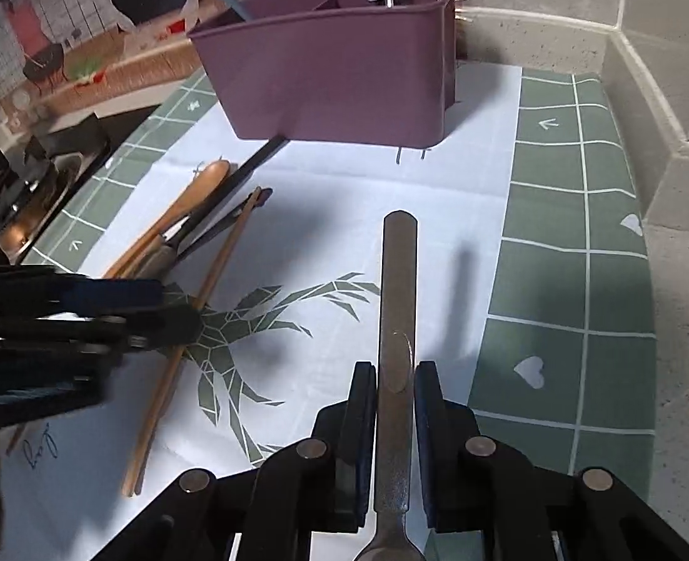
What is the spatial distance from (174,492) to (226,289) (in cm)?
16.1

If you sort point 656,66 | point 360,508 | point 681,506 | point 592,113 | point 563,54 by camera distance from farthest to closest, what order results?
point 563,54 > point 592,113 > point 656,66 > point 681,506 > point 360,508

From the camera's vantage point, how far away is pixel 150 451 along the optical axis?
6.51 inches

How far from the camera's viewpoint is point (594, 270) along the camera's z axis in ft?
0.543

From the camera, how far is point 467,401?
15.1cm

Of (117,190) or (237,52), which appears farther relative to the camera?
(117,190)

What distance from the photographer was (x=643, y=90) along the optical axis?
0.176 metres

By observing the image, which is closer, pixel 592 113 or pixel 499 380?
pixel 499 380

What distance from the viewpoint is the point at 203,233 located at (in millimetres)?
247

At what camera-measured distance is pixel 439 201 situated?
8.60 inches

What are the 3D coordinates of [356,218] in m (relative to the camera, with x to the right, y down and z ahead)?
(0.007, -0.036, 0.224)

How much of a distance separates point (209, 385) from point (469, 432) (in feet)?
0.473

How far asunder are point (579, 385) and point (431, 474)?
0.350 feet

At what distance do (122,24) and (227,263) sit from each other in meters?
0.481

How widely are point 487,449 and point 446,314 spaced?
4.36 inches

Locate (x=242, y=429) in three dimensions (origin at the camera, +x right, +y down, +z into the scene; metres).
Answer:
(-0.049, 0.068, 0.166)

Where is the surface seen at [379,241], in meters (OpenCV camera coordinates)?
(0.019, -0.021, 0.211)

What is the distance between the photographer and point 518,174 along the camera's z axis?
218 millimetres

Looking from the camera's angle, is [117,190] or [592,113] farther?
[117,190]

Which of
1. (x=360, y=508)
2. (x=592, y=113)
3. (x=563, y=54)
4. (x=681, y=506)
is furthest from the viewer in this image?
(x=563, y=54)

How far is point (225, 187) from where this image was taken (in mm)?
264

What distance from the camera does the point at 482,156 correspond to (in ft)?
0.770

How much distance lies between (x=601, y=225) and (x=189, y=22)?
505mm
